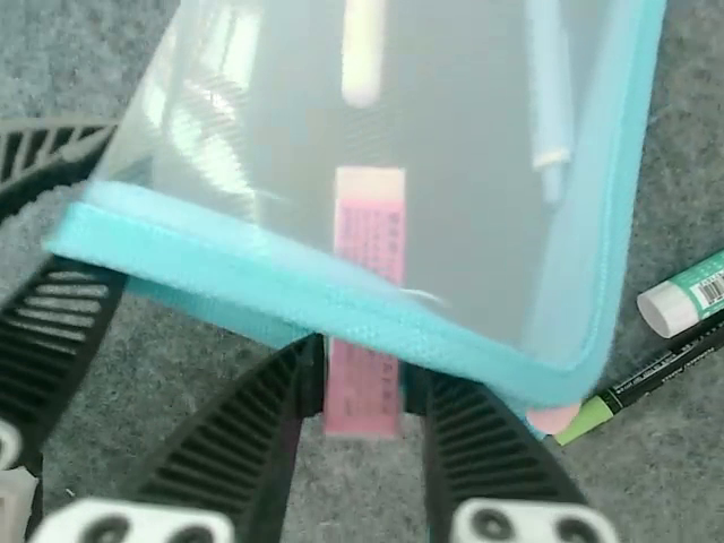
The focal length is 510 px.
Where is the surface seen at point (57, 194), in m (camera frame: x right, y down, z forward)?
(-0.128, -0.032, 0.208)

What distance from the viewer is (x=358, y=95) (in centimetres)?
16.4

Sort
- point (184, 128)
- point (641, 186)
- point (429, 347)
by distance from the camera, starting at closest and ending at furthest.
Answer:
1. point (429, 347)
2. point (184, 128)
3. point (641, 186)

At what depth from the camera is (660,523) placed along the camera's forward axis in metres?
0.234

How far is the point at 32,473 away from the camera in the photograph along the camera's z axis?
0.223 m

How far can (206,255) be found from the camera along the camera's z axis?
0.389ft

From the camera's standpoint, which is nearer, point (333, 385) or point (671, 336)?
point (333, 385)

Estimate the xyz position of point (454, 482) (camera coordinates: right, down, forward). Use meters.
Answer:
(0.013, 0.035, 0.084)

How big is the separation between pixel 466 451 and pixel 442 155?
101 mm

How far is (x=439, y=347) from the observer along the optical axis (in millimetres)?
107

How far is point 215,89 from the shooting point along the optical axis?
156 millimetres

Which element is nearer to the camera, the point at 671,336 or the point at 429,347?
the point at 429,347

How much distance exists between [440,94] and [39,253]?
6.79 inches

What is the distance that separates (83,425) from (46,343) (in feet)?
0.401

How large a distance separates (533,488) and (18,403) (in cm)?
11.1

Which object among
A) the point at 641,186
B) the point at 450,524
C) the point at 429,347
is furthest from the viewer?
the point at 641,186

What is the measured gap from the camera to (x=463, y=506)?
3.05 inches

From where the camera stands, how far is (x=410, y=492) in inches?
9.05

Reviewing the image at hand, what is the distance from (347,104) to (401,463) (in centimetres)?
15.4

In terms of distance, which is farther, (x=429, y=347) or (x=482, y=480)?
(x=429, y=347)

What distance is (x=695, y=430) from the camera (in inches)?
8.96

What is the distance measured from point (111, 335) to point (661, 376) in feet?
0.770

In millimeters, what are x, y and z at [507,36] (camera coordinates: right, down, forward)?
(46, -81, 177)
